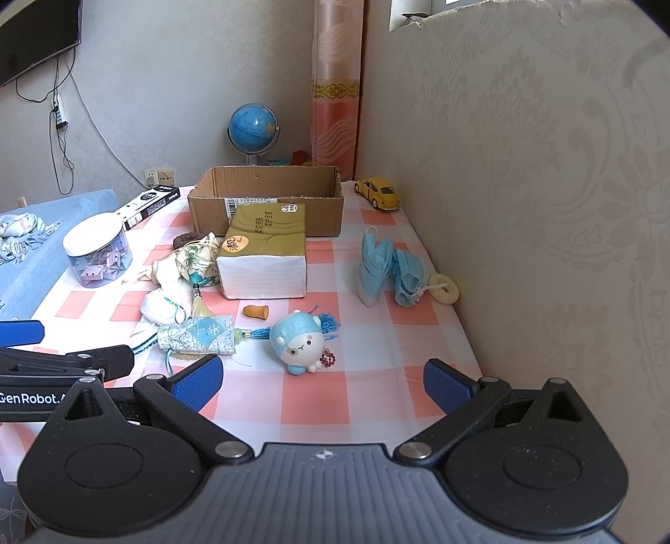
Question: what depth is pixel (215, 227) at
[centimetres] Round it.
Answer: 44 centimetres

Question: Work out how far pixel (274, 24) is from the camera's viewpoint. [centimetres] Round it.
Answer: 95 centimetres

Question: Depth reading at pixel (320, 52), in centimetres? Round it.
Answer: 75 centimetres

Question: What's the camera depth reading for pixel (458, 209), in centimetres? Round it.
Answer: 35 centimetres

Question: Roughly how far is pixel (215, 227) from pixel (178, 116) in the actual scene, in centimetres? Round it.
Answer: 113 centimetres

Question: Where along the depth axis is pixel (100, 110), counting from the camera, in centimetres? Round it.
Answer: 104 centimetres

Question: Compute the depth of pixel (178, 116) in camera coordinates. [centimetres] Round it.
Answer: 116 centimetres

